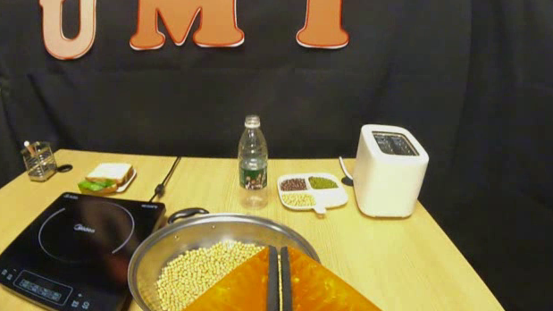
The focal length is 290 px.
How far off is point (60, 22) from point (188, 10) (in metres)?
0.484

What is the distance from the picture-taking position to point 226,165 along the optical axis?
31.22 inches

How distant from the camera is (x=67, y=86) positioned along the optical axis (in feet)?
2.523

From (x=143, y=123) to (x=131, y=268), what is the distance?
63.3 cm

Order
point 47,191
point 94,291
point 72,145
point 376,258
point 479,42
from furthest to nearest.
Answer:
point 72,145 > point 479,42 > point 47,191 > point 376,258 > point 94,291

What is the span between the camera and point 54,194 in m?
0.553

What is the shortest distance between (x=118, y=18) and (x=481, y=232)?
1389mm

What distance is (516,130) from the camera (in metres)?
0.613

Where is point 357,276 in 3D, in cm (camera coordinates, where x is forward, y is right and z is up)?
(41.4, 12.9, -22.5)

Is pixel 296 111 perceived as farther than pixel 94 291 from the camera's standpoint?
Yes

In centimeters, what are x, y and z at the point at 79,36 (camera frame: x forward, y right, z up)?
(69.1, -64.7, 41.7)

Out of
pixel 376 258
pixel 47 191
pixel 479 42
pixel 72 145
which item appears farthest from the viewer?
pixel 72 145

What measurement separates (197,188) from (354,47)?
0.621 metres

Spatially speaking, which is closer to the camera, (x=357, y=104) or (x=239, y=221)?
(x=239, y=221)

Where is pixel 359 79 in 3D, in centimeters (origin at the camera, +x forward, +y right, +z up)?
(81.2, 25.2, 25.4)

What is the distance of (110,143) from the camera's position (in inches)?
34.24

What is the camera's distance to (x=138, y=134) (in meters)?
0.858

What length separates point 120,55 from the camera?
2.427ft

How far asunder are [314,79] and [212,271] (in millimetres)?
645

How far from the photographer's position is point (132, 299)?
0.329 meters

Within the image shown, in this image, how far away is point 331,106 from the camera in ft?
2.776

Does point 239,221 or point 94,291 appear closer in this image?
point 94,291

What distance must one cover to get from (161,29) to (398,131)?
724mm
